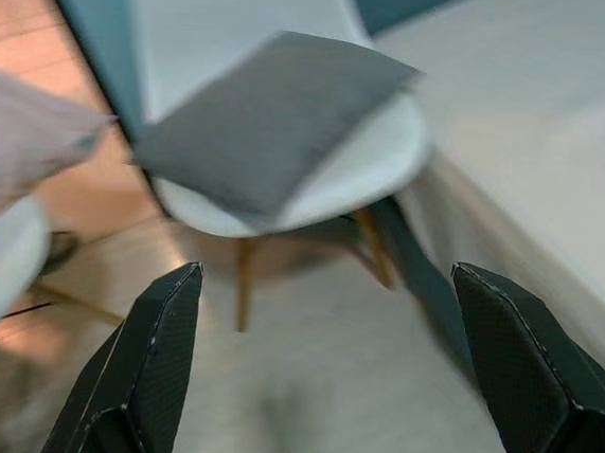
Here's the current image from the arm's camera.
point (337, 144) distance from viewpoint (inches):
25.0
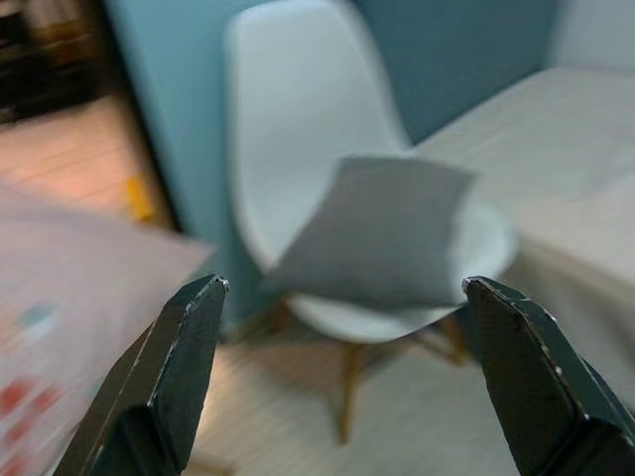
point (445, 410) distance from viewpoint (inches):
34.5
